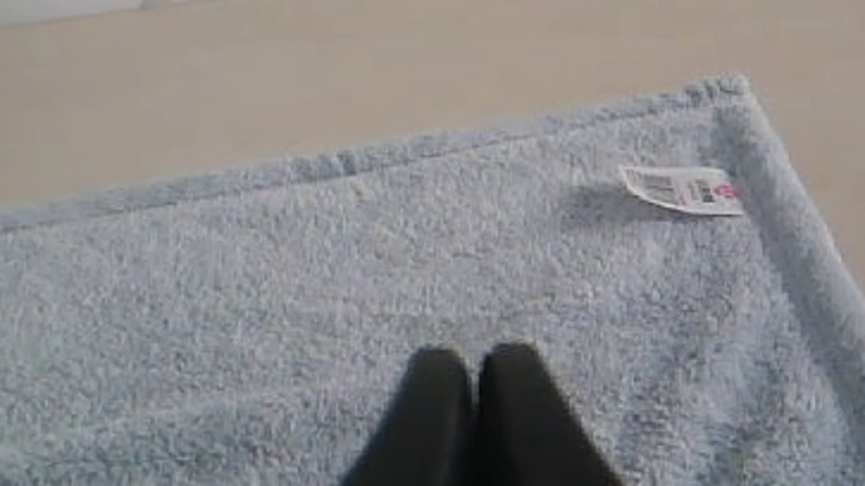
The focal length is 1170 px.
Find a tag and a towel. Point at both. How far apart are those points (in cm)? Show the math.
Tag: at (682, 189), depth ~ 46.5 cm
Towel: at (79, 356), depth ~ 42.6 cm
Gap across the image ~ 23.2 cm
Depth gap = 46.5 - 42.6 = 3.9 cm
Straight-line distance = sqrt(gap across the image**2 + depth gap**2) = sqrt(23.2**2 + 3.9**2) = 23.5 cm
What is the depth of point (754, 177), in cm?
46.5
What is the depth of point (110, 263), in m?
0.474
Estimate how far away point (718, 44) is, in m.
0.565
